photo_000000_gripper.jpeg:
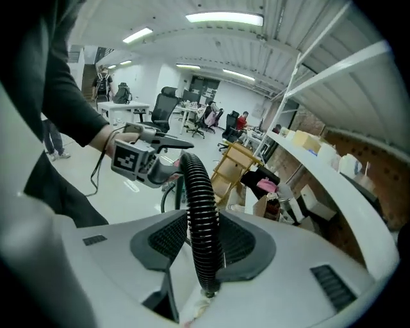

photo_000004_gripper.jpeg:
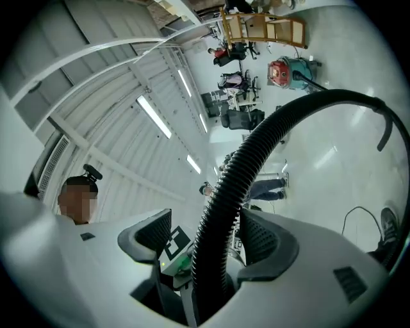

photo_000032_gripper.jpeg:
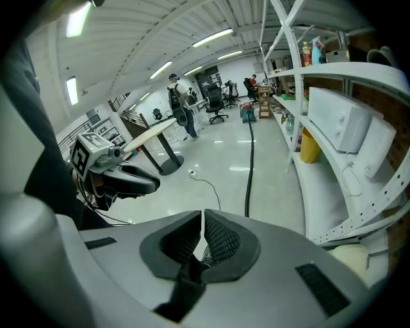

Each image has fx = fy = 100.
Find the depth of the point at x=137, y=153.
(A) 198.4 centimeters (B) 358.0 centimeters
B
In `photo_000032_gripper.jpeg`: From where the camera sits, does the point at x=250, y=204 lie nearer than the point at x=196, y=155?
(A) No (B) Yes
B
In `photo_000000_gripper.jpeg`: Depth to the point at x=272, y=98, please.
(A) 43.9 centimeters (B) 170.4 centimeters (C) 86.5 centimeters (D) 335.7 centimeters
D
